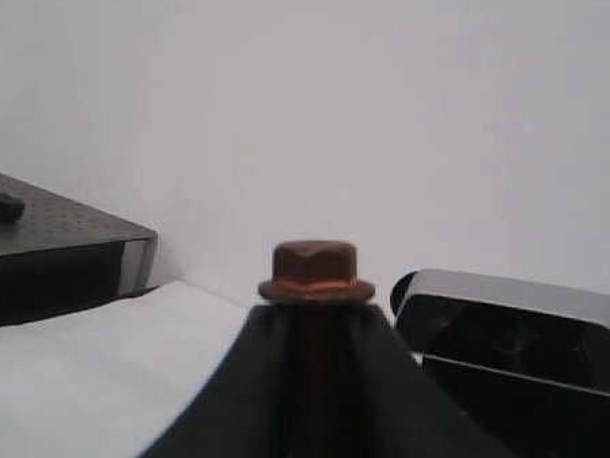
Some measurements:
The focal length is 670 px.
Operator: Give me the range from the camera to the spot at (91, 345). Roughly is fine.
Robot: 652 mm
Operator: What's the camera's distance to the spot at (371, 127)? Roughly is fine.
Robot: 780 mm
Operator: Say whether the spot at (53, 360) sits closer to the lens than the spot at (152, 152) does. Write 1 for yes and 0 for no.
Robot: 1
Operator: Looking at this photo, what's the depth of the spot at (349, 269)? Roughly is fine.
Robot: 115 mm
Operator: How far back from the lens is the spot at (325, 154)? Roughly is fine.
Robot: 806 mm
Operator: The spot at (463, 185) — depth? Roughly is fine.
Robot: 745 mm
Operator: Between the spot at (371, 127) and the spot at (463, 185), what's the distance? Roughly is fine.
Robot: 126 mm
